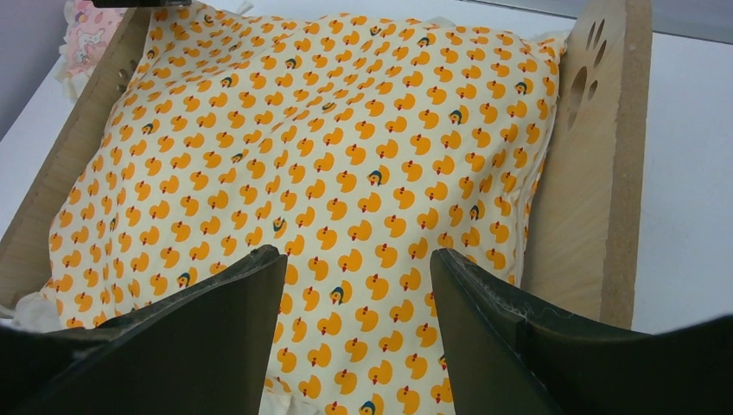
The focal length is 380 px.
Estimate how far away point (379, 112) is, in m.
0.290
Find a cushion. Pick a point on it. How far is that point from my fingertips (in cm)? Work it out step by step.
Where the fingertips would meet: pixel (356, 253), depth ≈ 14.9 cm
Cushion: pixel (334, 137), depth ≈ 28.7 cm
Forward = object depth - fingertip depth = 28.7 - 14.9 = 13.8 cm
Right of the fingertips ≈ -1.9 cm
Down from the fingertips ≈ -7.1 cm
Distance = √(forward² + right² + down²) = √(13.8² + (-1.9)² + (-7.1)²) = 15.6 cm
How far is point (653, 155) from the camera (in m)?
0.423
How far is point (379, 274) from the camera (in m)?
0.250
